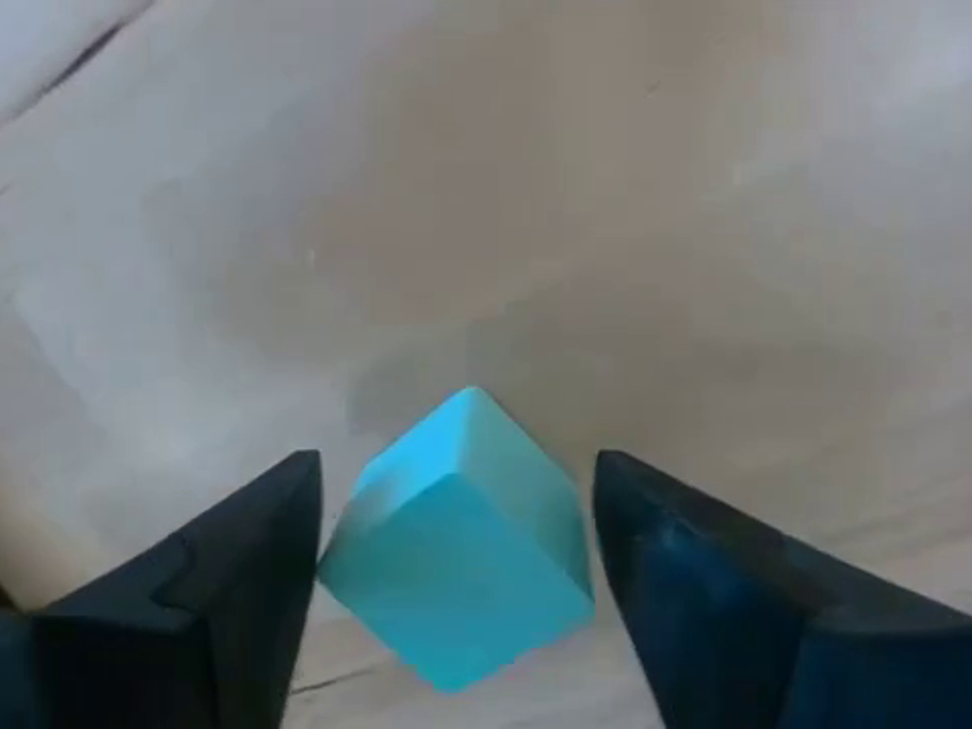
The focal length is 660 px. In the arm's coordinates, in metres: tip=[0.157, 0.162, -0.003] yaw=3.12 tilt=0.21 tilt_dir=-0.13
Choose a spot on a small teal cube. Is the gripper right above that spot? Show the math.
Small teal cube: at (460, 537)
Where the gripper would land: (465, 485)
Gap right in the image ≈ 0.001 m
Gap up in the image ≈ 0.001 m
Image right, in the arm's axes = (cos(yaw), sin(yaw)) = (cos(3.12), sin(3.12)) = (-1.000, 0.022)
Image up, in the arm's axes = (-sin(yaw), cos(yaw)) = (-0.022, -1.000)
Move = gap right * image right + gap up * image up = 0.001 * (-1.000, 0.022) + 0.001 * (-0.022, -1.000) = (-0.001, -0.001) m
New position = tip + move = (0.157, 0.162) + (-0.001, -0.001) = (0.156, 0.161) m
Length of the move = sqrt((-0.001)^2 + (-0.001)^2) = 0.001 m
Lined up (within 0.02 m)? 0.001 < 0.02, so yes
